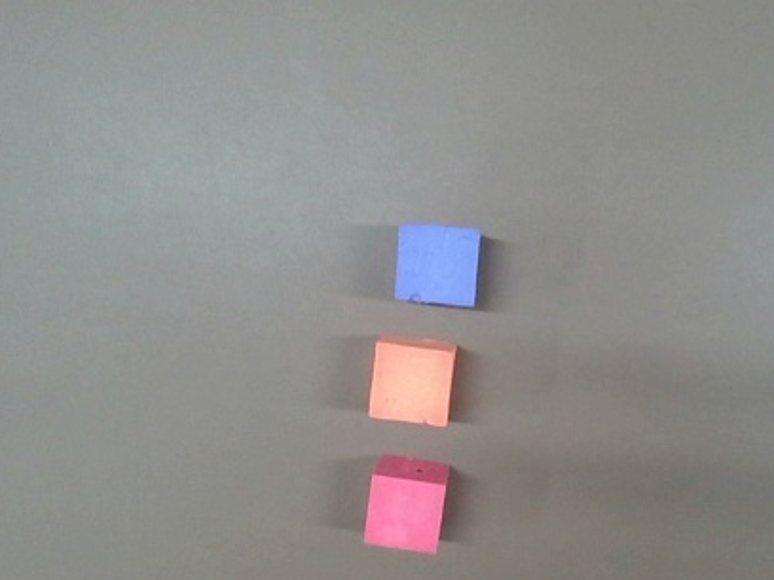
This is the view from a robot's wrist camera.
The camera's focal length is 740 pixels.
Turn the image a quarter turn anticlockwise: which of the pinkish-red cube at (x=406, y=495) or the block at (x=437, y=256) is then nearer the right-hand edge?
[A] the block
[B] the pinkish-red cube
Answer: [B] the pinkish-red cube
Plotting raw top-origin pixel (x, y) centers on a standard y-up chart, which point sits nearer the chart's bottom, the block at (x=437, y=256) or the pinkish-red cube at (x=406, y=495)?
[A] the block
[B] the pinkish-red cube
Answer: [A] the block
